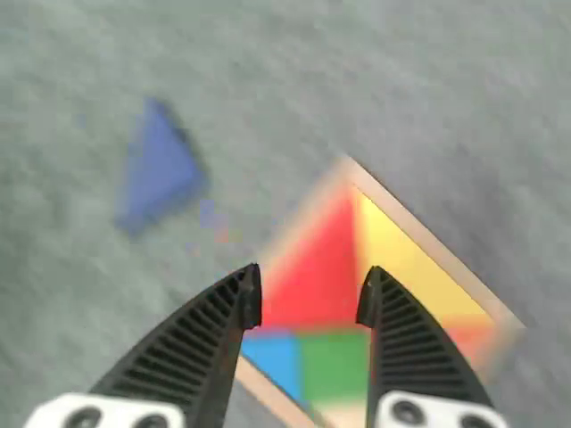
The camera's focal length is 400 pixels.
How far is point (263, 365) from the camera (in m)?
0.200
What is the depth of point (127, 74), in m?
0.210
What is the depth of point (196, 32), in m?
0.216
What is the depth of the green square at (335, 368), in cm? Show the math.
Physical size ≈ 3.4 cm
Edges: (333, 331), (338, 400)
Size in pixels = √((338 - 333)² + (400 - 331)²) = 69 px
Depth = focal length · physical size / size in pixels = 400 · 3.4 / 69 = 19.7 cm
